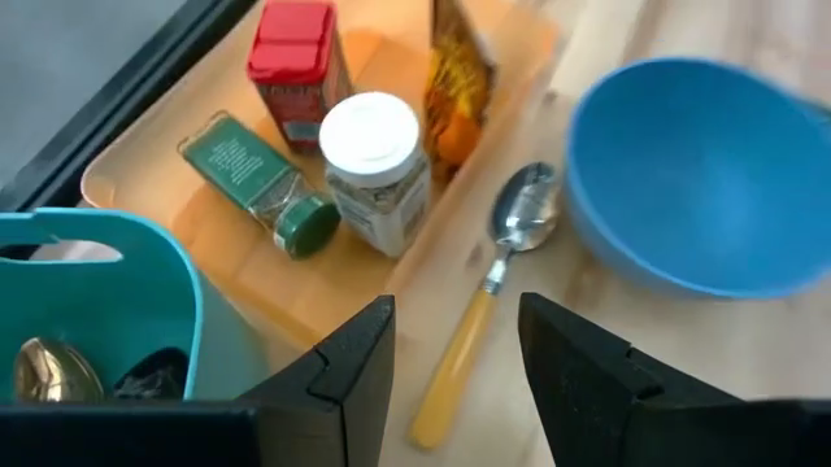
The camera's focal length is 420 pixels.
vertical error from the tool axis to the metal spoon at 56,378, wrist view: down by 0.093 m
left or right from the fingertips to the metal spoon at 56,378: left
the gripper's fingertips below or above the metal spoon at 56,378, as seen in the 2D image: above
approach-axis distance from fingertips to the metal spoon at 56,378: 0.089 m
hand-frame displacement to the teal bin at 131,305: left by 0.176 m, down by 0.063 m, forward by 0.114 m
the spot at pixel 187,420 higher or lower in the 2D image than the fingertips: lower
